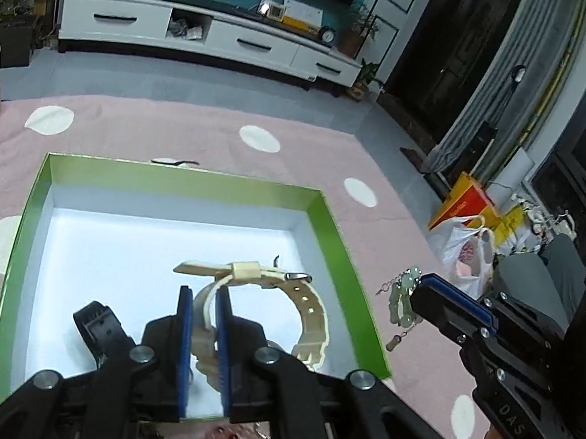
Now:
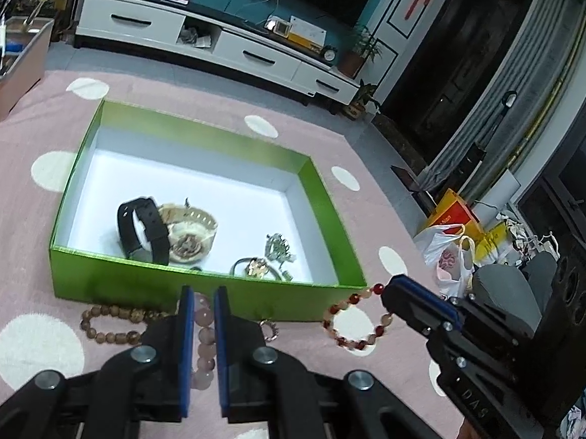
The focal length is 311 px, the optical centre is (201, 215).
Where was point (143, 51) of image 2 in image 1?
[131, 48]
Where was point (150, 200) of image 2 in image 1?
[108, 309]
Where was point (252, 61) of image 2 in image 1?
[248, 49]
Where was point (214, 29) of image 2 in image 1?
[205, 18]
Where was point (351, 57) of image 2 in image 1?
[351, 36]
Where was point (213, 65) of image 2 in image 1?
[206, 57]
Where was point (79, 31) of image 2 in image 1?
[61, 34]
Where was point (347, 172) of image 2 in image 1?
[361, 183]
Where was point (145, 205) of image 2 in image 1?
[101, 320]
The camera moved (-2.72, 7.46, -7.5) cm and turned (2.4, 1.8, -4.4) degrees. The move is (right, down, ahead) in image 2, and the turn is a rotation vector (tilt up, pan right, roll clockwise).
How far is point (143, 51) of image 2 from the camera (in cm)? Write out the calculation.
Same point in image 1: (131, 48)
Lens distortion: too large to triangulate
Depth ≈ 169.5 cm
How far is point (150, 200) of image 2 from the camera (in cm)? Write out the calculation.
Same point in image 1: (108, 309)
Lens distortion: too large to triangulate
Depth ≈ 25.4 cm
